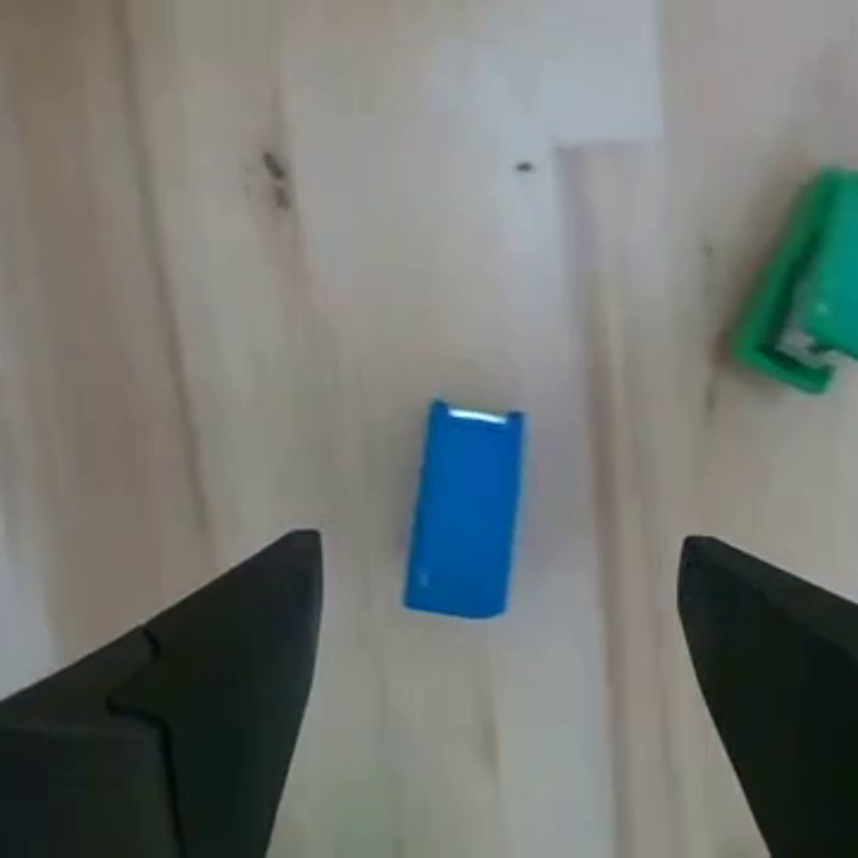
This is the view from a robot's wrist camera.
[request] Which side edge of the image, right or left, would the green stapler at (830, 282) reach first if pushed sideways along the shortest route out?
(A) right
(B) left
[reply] (A)
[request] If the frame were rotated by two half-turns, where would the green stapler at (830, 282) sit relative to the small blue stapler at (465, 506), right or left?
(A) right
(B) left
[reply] (A)
